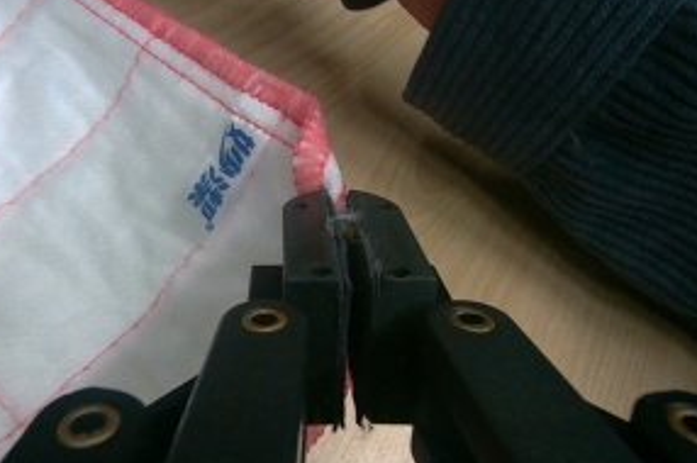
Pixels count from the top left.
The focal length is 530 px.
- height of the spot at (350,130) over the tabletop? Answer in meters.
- 0.000 m
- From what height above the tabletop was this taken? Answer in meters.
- 0.137 m
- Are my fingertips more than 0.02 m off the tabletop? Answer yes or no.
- yes
